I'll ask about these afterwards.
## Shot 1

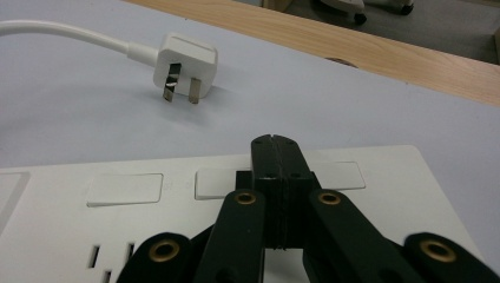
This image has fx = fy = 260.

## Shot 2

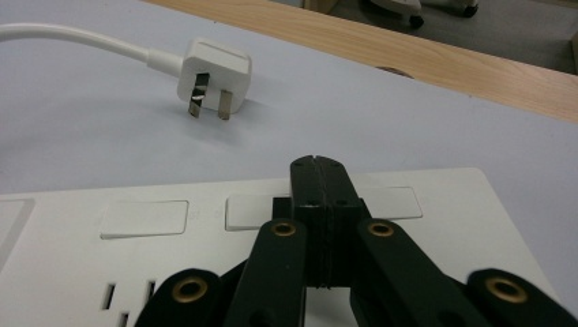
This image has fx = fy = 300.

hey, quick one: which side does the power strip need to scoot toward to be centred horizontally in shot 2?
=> right
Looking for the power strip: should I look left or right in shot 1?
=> left
